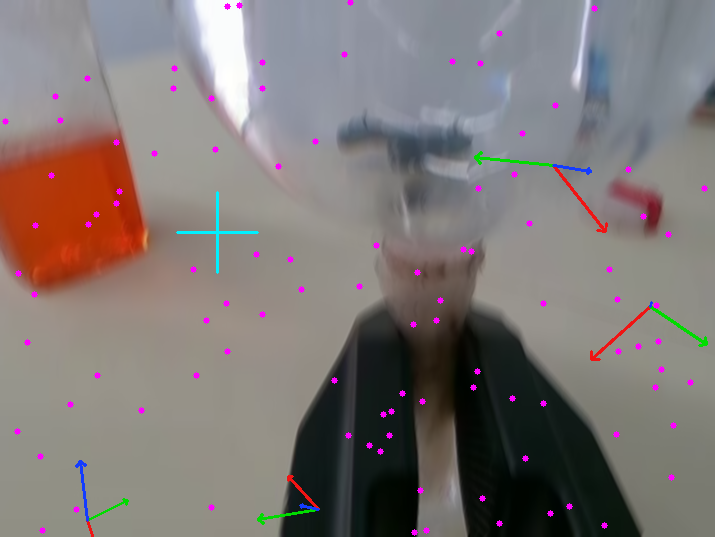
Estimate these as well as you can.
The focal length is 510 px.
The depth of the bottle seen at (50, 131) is 193 mm.
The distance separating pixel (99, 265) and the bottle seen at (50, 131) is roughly 59 mm.
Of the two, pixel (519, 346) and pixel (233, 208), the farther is pixel (233, 208).
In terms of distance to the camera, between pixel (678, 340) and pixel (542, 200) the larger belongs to pixel (678, 340).
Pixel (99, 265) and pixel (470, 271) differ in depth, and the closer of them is pixel (470, 271).
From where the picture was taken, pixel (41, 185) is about 198 mm away.
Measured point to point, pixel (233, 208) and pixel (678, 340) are 216 mm apart.
